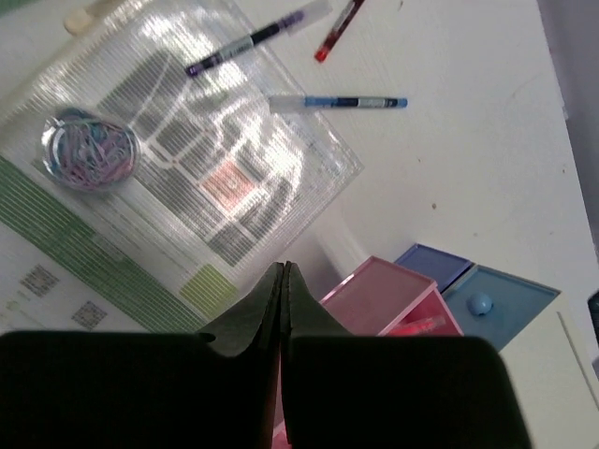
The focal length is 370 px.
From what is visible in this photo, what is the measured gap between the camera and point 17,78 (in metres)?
0.262

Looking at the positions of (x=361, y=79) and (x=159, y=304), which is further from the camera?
(x=361, y=79)

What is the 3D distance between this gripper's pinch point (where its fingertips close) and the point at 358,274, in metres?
0.152

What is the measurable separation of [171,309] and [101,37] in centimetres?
22.4

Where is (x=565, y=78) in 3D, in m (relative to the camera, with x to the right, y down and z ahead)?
(0.331, -0.189, 0.451)

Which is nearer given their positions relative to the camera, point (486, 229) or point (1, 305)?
point (1, 305)

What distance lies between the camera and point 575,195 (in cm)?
48.5

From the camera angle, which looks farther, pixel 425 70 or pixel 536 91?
pixel 536 91

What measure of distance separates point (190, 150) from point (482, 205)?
335mm

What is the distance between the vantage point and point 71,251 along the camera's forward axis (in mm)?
290

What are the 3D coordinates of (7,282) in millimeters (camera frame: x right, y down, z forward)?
(-225, 41, 279)

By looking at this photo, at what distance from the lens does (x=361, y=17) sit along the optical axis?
0.340m

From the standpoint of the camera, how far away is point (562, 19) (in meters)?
0.420

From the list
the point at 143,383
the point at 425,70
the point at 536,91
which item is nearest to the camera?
the point at 143,383

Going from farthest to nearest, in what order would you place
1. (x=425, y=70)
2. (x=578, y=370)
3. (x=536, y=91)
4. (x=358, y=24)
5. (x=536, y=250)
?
(x=536, y=250), (x=536, y=91), (x=425, y=70), (x=358, y=24), (x=578, y=370)

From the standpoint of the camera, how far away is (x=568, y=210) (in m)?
0.486

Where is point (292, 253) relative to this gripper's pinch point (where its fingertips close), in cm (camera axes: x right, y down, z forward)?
(-0.1, 0.6, 21.0)

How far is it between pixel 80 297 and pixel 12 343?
30.9cm

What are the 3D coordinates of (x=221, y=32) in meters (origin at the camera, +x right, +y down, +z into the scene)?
(-0.065, -0.163, 0.299)

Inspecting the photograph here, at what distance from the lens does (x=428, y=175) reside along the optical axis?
1.305ft

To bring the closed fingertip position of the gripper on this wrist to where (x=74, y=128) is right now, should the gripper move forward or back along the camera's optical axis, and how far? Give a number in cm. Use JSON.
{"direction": "forward", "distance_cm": 9.0}

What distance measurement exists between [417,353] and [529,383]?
30.7cm

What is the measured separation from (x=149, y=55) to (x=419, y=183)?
0.285 m

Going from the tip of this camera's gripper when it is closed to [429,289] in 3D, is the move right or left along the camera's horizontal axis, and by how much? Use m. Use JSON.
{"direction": "right", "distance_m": 0.087}

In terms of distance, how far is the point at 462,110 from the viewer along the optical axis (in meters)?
0.399

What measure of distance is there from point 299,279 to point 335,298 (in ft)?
0.546

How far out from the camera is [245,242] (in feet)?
1.109
